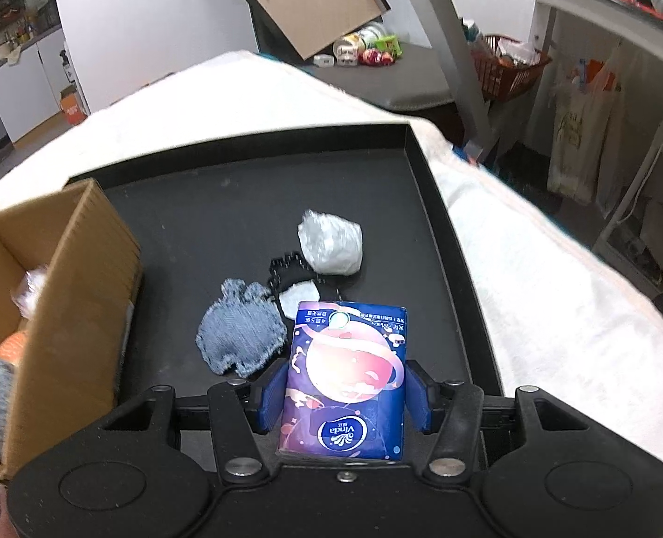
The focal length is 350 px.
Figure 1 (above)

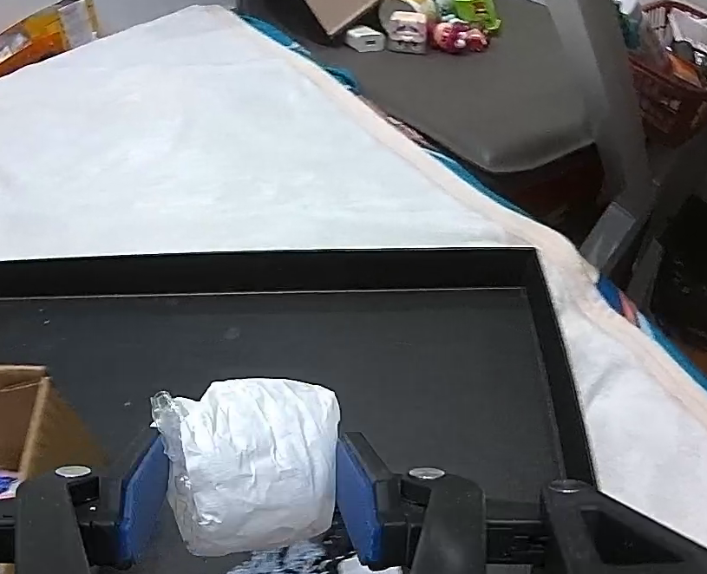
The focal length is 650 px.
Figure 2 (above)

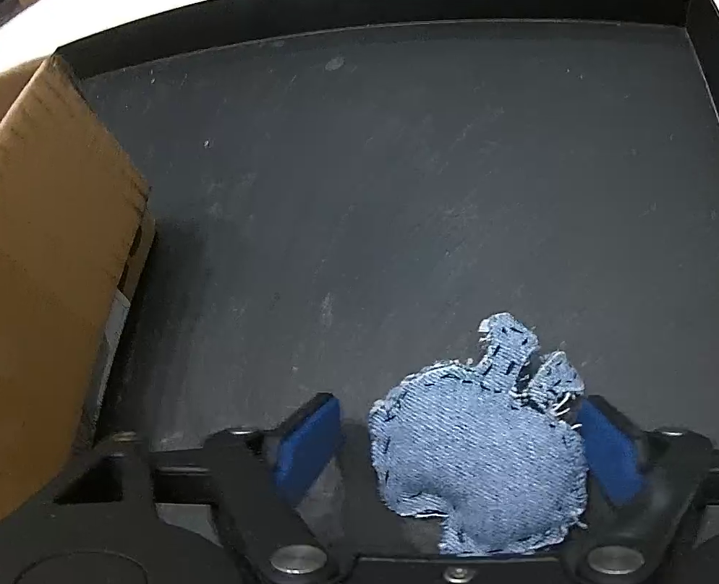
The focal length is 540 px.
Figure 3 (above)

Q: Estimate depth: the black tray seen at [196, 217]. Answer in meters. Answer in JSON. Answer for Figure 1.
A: {"answer_m": 0.304}
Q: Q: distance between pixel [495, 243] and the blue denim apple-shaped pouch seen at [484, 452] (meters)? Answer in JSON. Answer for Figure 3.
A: {"answer_m": 0.087}
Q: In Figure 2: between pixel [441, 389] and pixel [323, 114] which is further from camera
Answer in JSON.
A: {"answer": "pixel [323, 114]"}
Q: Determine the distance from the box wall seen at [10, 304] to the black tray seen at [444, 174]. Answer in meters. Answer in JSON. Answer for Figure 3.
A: {"answer_m": 0.164}
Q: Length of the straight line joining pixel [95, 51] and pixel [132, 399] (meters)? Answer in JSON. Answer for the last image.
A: {"answer_m": 0.257}
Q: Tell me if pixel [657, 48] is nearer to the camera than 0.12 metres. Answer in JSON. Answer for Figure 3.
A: {"answer": false}
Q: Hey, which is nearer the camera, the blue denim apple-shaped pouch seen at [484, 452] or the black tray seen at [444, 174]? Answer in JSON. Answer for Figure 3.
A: {"answer": "blue denim apple-shaped pouch"}
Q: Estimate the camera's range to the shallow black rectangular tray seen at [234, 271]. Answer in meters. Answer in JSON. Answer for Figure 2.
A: {"answer_m": 0.395}
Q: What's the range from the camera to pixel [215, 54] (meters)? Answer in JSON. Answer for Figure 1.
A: {"answer_m": 1.367}
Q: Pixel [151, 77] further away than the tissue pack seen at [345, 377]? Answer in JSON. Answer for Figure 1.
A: {"answer": true}
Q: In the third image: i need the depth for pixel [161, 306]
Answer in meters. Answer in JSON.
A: {"answer_m": 0.212}
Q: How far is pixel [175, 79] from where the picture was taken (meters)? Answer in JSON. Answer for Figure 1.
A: {"answer_m": 0.604}
